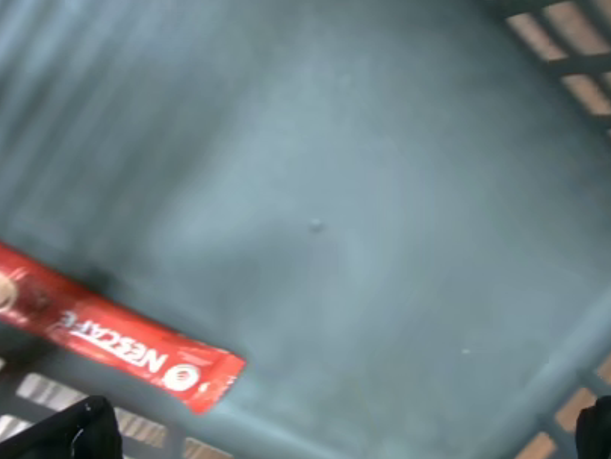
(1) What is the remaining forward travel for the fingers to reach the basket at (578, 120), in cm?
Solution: 15.4 cm.
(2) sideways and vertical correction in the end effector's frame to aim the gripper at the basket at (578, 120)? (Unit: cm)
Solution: 10.0 cm to the right, 2.7 cm up.
